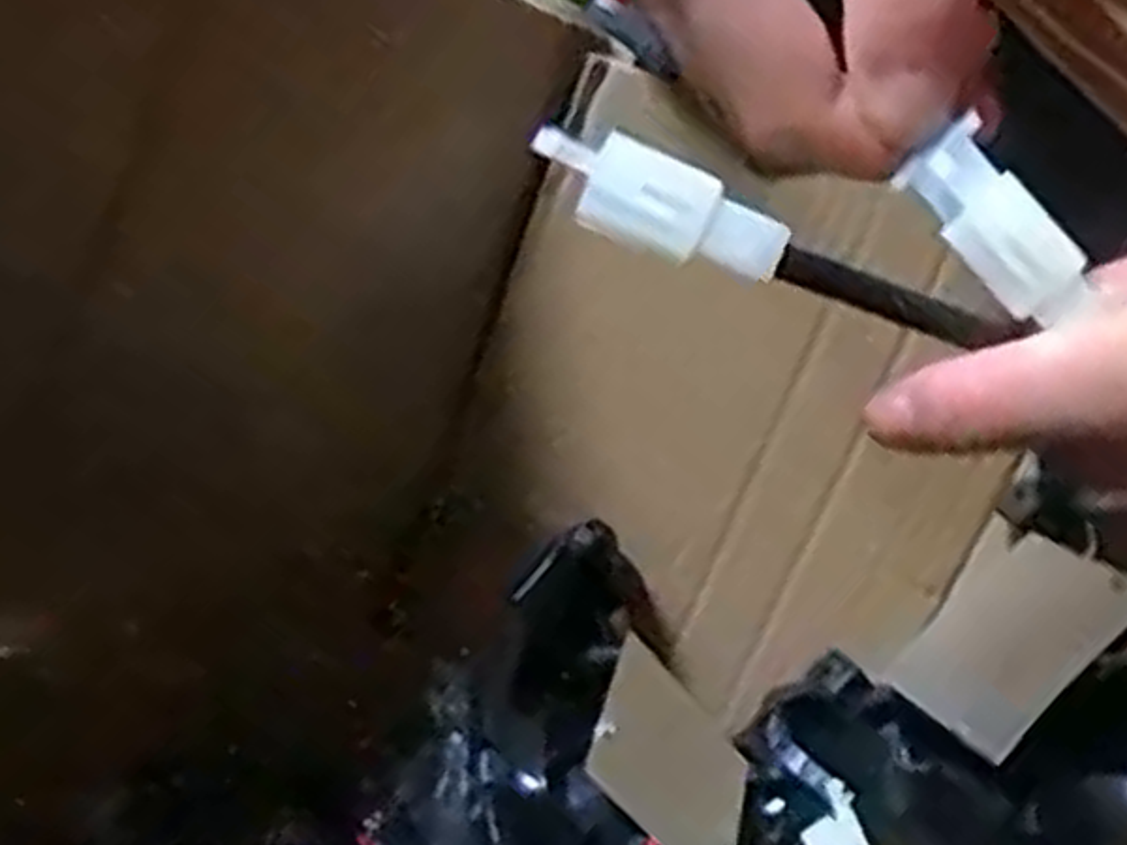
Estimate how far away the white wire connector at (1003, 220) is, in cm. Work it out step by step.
Edge pixels: (927, 144), (1069, 308)
True size ≈ 3.1 cm
Apparent size = √((1069 − 927)² + (308 − 144)²) = 217 px
Focal length ≈ 1390 px
Depth = focal length × true size / apparent size = 1390 × 3.1 / 217 = 19.9 cm
